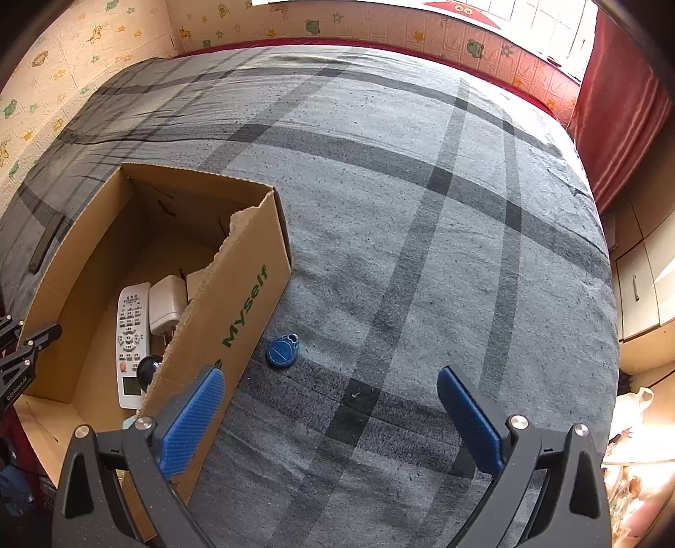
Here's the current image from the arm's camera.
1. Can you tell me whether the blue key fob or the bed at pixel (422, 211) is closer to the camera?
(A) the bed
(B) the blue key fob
B
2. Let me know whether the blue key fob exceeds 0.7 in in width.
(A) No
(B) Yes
B
